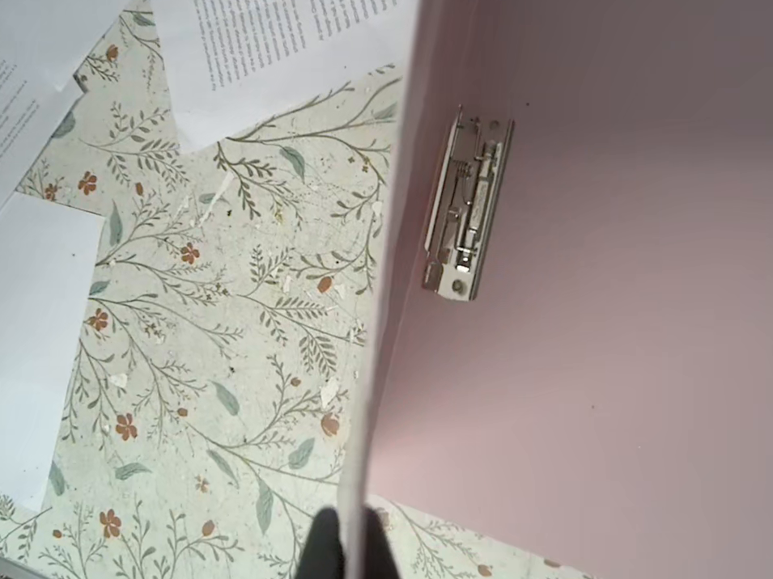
Along the image's vertical axis, the metal clip is displaced from the pale pink folder in this direction: up.
The side of the image the metal clip must move toward to reach the pale pink folder is the right.
